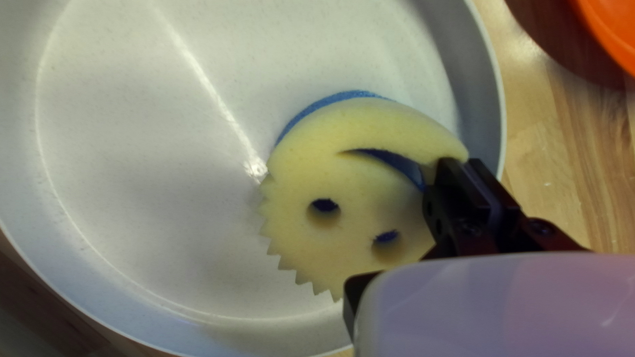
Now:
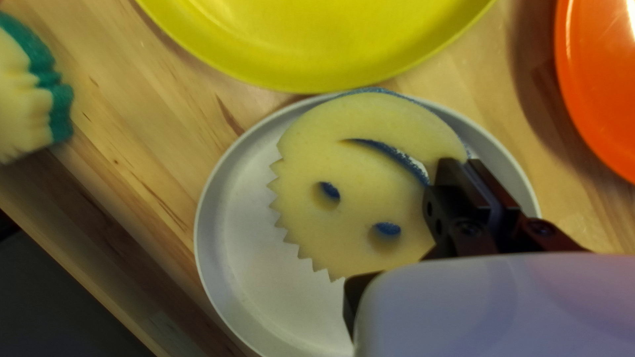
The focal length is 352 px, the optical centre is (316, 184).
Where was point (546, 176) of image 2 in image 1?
[509, 67]
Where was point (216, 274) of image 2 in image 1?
[26, 206]
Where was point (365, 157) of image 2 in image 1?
moved
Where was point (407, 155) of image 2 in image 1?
moved
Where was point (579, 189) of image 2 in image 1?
[546, 89]
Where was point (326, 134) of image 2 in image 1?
moved
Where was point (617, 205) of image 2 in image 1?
[585, 115]
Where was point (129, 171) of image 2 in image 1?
out of view
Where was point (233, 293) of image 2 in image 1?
[65, 239]
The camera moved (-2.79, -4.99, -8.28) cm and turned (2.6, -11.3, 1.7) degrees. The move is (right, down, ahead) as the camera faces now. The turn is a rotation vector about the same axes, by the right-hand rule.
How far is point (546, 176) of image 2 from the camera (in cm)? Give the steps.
Same point in image 1: (509, 67)
Lens distortion: small
With the camera's turn undone = (509, 67) rotated by (-2.6, 11.3, -1.7) degrees = (603, 62)
Shift in y = 62 − 176 = -114 px
Pixels from centre = 62 − 184 = -122 px
Depth = (focal length × move down − pixels from centre × move ahead) ÷ shift = (352 × (-4.99) − (-122) × (-8.28)) ÷ (-114) = (-1756.48 − 1010.16) ÷ (-114) = -2766.64 ÷ (-114) = 24.3 cm
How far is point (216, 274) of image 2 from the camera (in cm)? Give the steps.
Same point in image 1: (26, 206)
Lens distortion: small
With the camera's turn undone = (26, 206) rotated by (-2.6, 11.3, -1.7) degrees = (127, 225)
Shift in x = 127 − 216 = -89 px
Pixels from centre = 127 − 316 = -189 px
Depth = (focal length × move right − pixels from centre × move ahead) ÷ shift = (352 × (-2.79) − (-189) × (-8.28)) ÷ (-89) = (-982.08 − 1564.92) ÷ (-89) = -2547 ÷ (-89) = 28.6 cm
